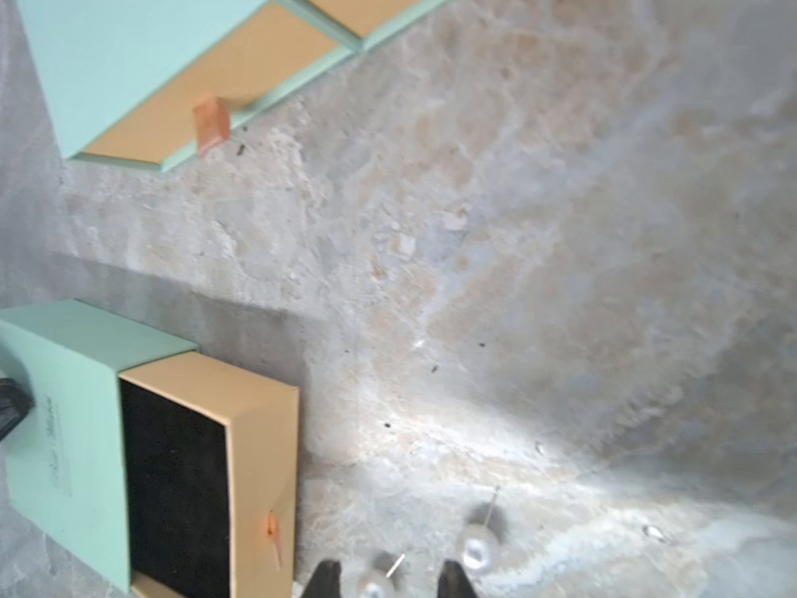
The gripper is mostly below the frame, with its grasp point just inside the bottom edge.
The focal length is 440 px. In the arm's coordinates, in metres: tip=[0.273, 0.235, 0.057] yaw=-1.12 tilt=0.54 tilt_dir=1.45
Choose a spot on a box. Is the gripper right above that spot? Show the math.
Box: pixel (151, 453)
Going straight down, the gripper lands at: (465, 484)
Offset right in the image ≈ -0.115 m
Offset up in the image ≈ -0.003 m
Image right, in the arm's axes = (cos(yaw), sin(yaw)) = (cos(-1.12), sin(-1.12)) = (0.436, -0.900)
Image up, in the arm's axes = (-sin(yaw), cos(yaw)) = (0.900, 0.436)
Move = offset right × image right + offset up × image up = -0.115 × (0.436, -0.900) + (-0.003) × (0.900, 0.436) = (-0.053, 0.102) m
Goal = tip + move = (0.273, 0.235) + (-0.053, 0.102) = (0.220, 0.337) m
Length of the move = √((-0.053)² + 0.102²) = 0.115 m
Lined up (within 0.02 m)? 0.115 ≥ 0.02, so no
